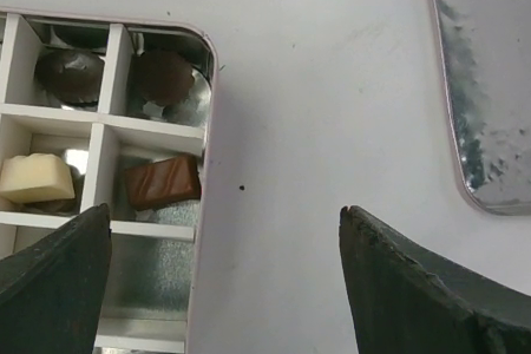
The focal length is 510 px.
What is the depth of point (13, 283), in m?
0.09
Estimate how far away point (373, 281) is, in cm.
11.4
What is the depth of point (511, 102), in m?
0.29
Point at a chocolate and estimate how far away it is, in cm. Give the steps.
Location: (163, 183)
Endpoints: (157, 162), (167, 205)
Apparent size = sqrt((167 - 157)^2 + (205 - 162)^2) = 44 px
Actual size ≈ 2.1 cm
Depth = focal length * actual size / apparent size = 510 * 2.1 / 44 = 24.3 cm
